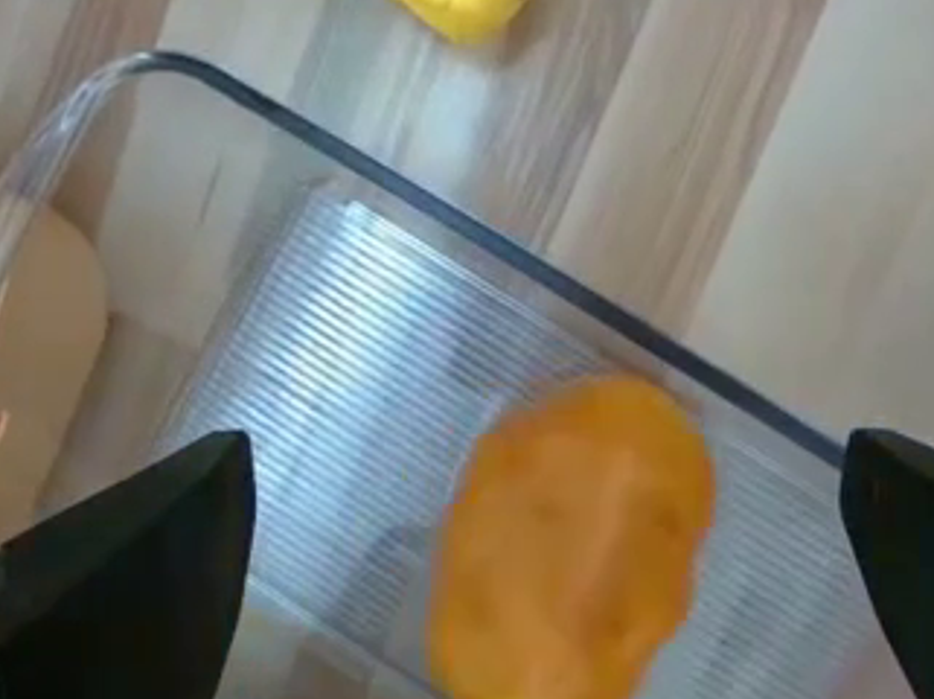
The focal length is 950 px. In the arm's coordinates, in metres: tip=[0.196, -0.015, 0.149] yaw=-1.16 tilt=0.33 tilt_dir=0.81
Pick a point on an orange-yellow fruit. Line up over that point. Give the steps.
Orange-yellow fruit: pixel (580, 514)
Going straight down, the gripper lands at: (574, 358)
Error right in the picture ≈ 0.003 m
Error up in the picture ≈ -0.031 m
Picture right, in the arm's axes = (cos(yaw), sin(yaw)) = (cos(-1.16), sin(-1.16)) = (0.399, -0.917)
Picture up, in the arm's axes = (-sin(yaw), cos(yaw)) = (0.917, 0.399)
Move = error right × picture right + error up × picture up = 0.003 × (0.399, -0.917) + (-0.031) × (0.917, 0.399) = (-0.027, -0.015) m
New position = tip + move = (0.196, -0.015) + (-0.027, -0.015) = (0.169, -0.030) m
Length of the move = √((-0.027)² + (-0.015)²) = 0.031 m
Lined up before moving (within 0.02 m)? 0.031 ≥ 0.02, so no
